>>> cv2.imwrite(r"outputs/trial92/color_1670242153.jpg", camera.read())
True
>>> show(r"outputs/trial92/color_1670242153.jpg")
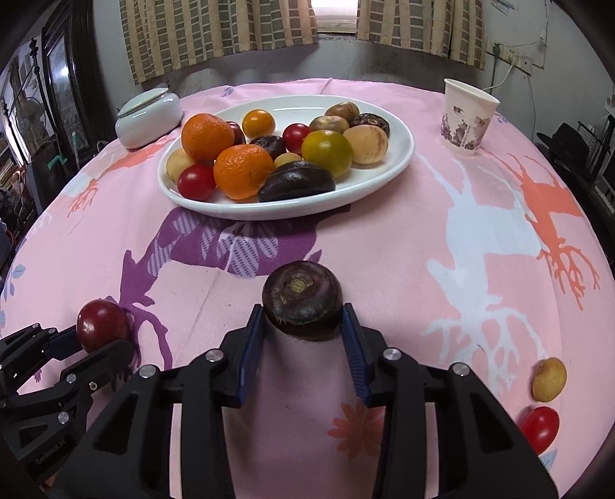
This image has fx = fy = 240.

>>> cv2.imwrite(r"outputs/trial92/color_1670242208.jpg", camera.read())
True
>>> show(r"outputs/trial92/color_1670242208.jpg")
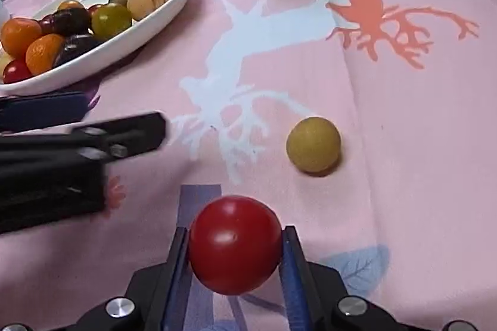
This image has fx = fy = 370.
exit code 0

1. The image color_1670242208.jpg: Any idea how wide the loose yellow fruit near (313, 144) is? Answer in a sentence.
The real-world width of the loose yellow fruit near (313, 144) is close to 3 centimeters.
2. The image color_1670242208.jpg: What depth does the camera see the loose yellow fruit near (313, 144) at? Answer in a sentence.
The loose yellow fruit near (313, 144) is at a depth of 17 centimeters.
